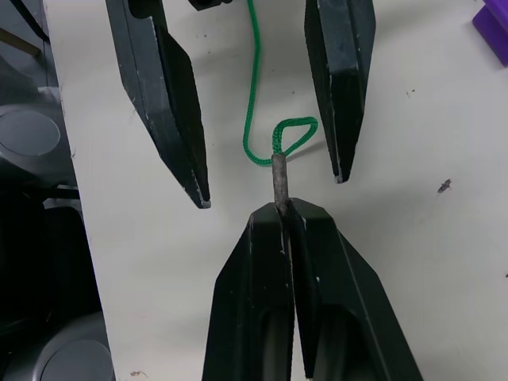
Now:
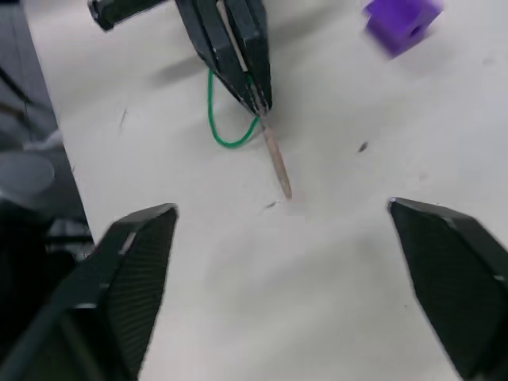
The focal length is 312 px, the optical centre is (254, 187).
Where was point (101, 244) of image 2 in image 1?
on the gripper
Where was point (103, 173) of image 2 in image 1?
[108, 168]
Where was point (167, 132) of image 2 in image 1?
hidden
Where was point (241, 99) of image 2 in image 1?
moved
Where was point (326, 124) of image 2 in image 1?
[402, 148]
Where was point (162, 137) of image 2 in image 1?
hidden
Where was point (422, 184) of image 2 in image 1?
out of view
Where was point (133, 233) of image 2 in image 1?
on the gripper
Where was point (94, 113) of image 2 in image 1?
[103, 88]
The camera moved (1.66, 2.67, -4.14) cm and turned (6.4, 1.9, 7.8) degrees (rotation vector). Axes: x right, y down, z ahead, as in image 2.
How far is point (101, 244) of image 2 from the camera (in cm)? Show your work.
Match in image 1: it moves with the camera, so can't triangulate
Depth by eye ≈ 6.6 cm
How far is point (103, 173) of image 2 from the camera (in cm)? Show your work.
Match in image 1: (108, 168)
Lens distortion: small
With the camera's turn undone = (108, 168) rotated by (-6.4, -1.9, -7.8) degrees = (96, 224)
Shift in y = 224 - 173 = 51 px
Pixels from centre = 224 - 187 = 37 px
Depth = (focal length × move down - pixels from centre × move ahead) / shift = (312 × 2.67 - 37 × (-4.14)) / 51 = (833.04 - (-153.18)) / 51 = 986.22 / 51 = 19.3 cm
